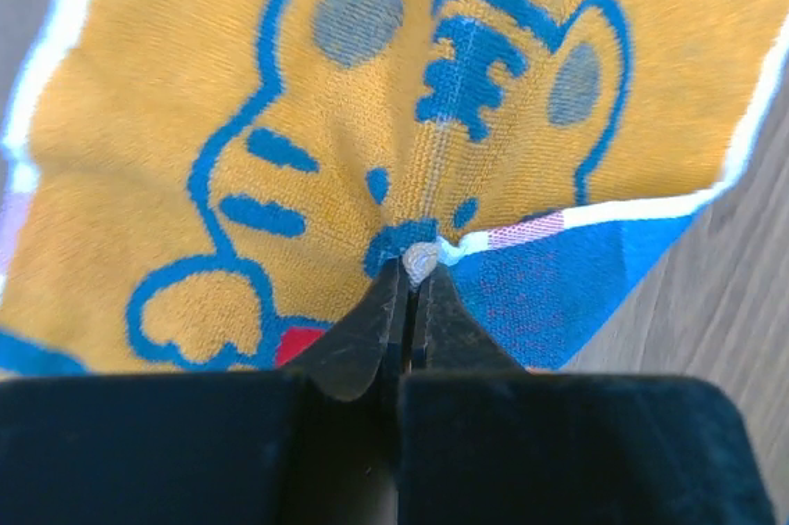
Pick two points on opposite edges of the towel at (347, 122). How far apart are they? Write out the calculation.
Actual size ≈ 24.1 cm
Endpoints: (6, 122), (759, 122)
Size in the image = 759 - 6 = 753 px
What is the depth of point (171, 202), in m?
0.158
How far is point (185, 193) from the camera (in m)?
0.157
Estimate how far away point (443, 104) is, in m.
0.148
